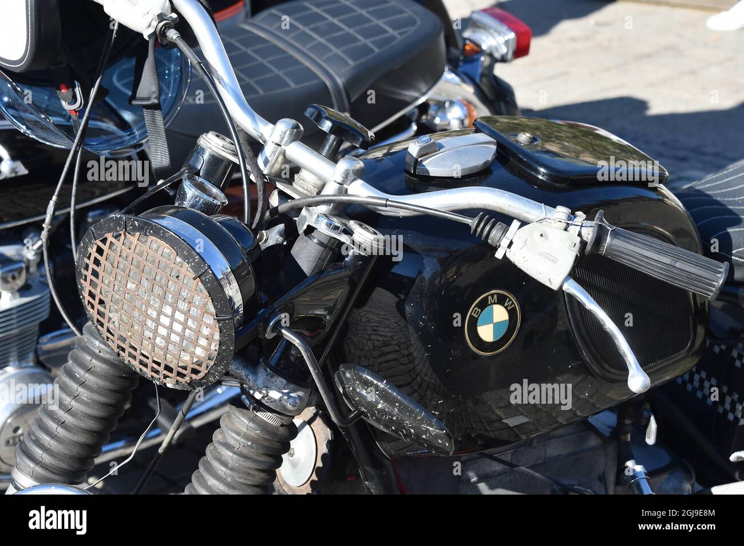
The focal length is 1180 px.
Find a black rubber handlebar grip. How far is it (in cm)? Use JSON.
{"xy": [663, 260], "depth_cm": 107.1}
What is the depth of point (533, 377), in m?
1.28
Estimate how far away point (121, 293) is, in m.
1.06
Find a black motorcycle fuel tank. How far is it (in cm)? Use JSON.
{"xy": [502, 310], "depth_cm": 122.8}
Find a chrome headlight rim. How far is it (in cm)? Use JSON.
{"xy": [200, 270], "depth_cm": 101.2}
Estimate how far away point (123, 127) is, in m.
1.31
